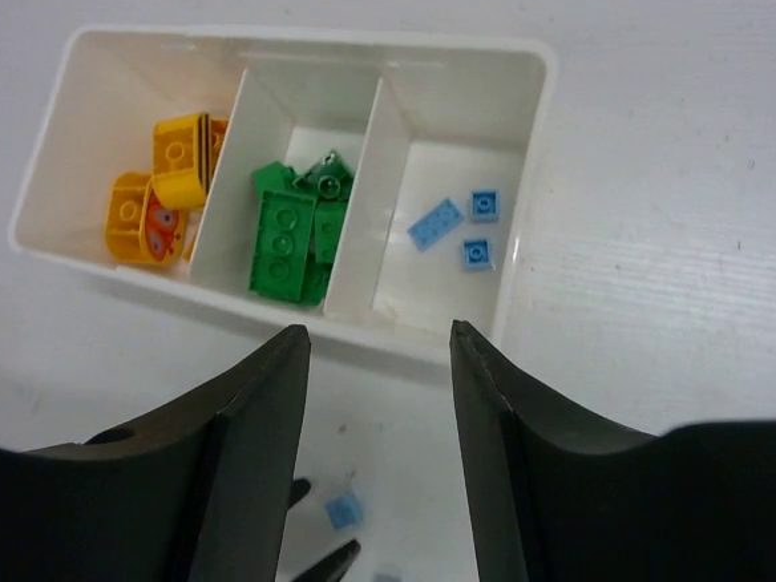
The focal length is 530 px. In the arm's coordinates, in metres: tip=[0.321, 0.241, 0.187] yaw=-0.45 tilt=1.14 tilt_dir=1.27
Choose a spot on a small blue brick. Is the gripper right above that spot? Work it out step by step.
Small blue brick: at (445, 215)
Where the gripper would land: (436, 352)
Gap right in the image ≈ -0.012 m
Gap up in the image ≈ 0.086 m
Image right, in the arm's axes = (cos(yaw), sin(yaw)) = (cos(-0.45), sin(-0.45)) = (0.900, -0.435)
Image up, in the arm's axes = (-sin(yaw), cos(yaw)) = (0.435, 0.900)
Move = gap right * image right + gap up * image up = -0.012 * (0.900, -0.435) + 0.086 * (0.435, 0.900) = (0.027, 0.083) m
Target = tip + move = (0.321, 0.241) + (0.027, 0.083) = (0.348, 0.324) m
Length of the move = sqrt(0.027^2 + 0.083^2) = 0.087 m
Lined up (within 0.02 m)? 0.087 >= 0.02, so no
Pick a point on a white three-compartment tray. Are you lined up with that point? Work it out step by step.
White three-compartment tray: at (431, 116)
Where the gripper would land: (436, 352)
Gap right in the image ≈ -0.013 m
Gap up in the image ≈ 0.139 m
Image right, in the arm's axes = (cos(yaw), sin(yaw)) = (cos(-0.45), sin(-0.45)) = (0.900, -0.435)
Image up, in the arm's axes = (-sin(yaw), cos(yaw)) = (0.435, 0.900)
Move = gap right * image right + gap up * image up = -0.013 * (0.900, -0.435) + 0.139 * (0.435, 0.900) = (0.049, 0.131) m
Target = tip + move = (0.321, 0.241) + (0.049, 0.131) = (0.370, 0.372) m
Length of the move = sqrt(0.049^2 + 0.131^2) = 0.140 m
Lined up (within 0.02 m)? 0.140 >= 0.02, so no
